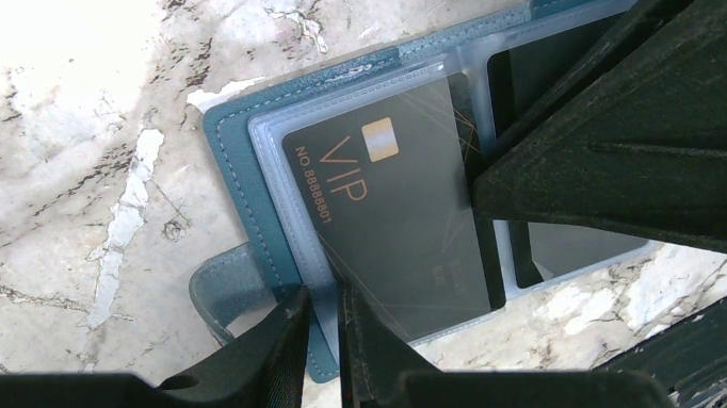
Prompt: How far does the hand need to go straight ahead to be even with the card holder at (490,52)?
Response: 46mm

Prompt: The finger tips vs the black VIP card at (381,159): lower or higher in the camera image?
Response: Lower

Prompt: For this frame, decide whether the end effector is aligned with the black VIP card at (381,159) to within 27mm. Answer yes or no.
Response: No

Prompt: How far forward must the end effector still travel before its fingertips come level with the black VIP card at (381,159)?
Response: 24mm

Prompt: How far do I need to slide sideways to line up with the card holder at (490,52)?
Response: 50mm right

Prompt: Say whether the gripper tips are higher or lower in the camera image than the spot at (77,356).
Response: Higher

